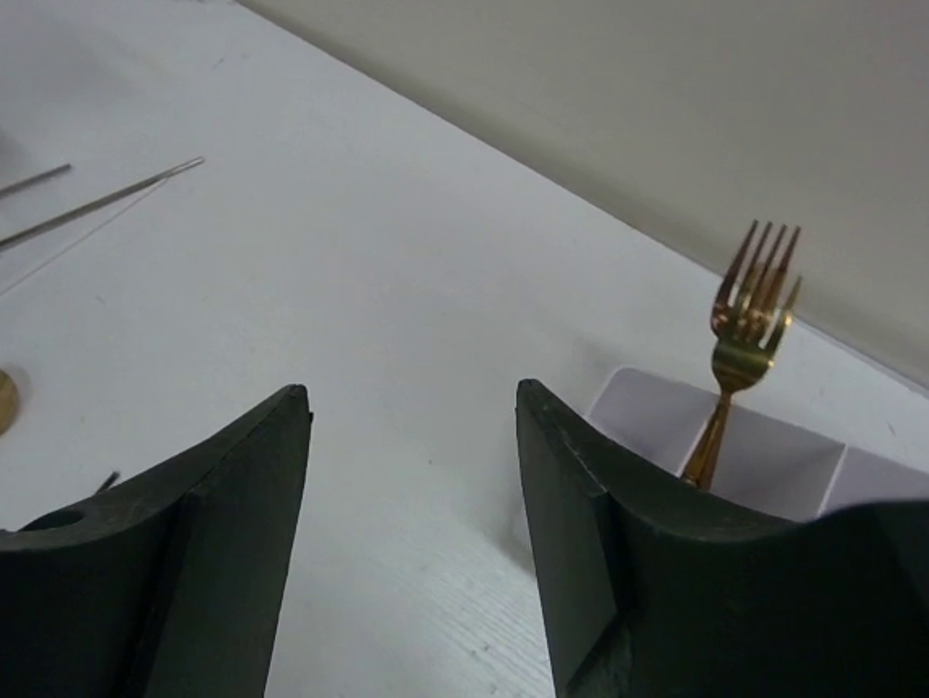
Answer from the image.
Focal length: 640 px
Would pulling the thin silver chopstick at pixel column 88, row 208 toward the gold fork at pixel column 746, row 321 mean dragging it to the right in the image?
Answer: yes
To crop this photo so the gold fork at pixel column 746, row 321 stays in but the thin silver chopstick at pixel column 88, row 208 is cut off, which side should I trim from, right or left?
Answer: left
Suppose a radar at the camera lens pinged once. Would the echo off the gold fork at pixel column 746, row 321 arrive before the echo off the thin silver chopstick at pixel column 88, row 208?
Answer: yes
